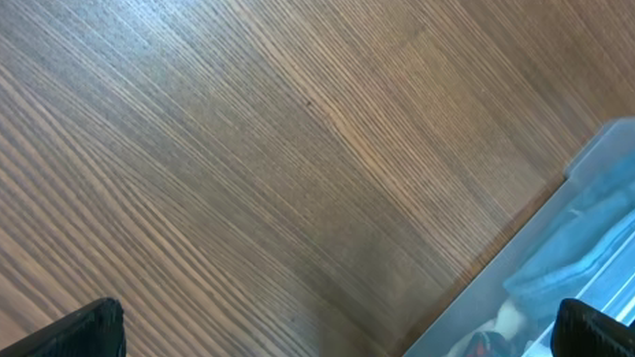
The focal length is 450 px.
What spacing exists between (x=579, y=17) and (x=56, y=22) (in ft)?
1.22

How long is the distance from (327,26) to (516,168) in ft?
0.60

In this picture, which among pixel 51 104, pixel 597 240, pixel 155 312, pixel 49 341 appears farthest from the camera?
pixel 155 312

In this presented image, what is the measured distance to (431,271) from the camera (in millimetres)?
340

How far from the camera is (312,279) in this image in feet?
1.07

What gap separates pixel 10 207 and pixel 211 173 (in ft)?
0.40

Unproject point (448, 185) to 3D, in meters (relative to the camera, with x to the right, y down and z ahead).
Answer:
(0.099, 0.005, 0.333)

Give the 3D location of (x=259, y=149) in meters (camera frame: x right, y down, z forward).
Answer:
(-0.039, -0.020, 0.305)

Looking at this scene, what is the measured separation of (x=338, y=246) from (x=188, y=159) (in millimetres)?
121

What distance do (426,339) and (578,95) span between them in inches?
9.00

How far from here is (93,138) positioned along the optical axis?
11.29 inches

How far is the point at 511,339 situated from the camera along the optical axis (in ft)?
0.86

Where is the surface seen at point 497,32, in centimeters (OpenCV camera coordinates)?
(13.6, -11.0, 32.3)

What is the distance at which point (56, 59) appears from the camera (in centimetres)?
27.7

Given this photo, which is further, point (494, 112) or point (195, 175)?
point (494, 112)

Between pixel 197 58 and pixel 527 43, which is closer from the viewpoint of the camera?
pixel 197 58

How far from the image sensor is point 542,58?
1.092 ft

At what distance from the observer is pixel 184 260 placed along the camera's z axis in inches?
12.10

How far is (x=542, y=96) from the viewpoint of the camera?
337 mm

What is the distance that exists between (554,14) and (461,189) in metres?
0.15

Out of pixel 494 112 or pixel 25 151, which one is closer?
pixel 25 151

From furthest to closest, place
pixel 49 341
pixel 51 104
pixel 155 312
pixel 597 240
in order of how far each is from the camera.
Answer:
pixel 155 312 → pixel 51 104 → pixel 597 240 → pixel 49 341

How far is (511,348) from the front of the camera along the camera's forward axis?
257 mm
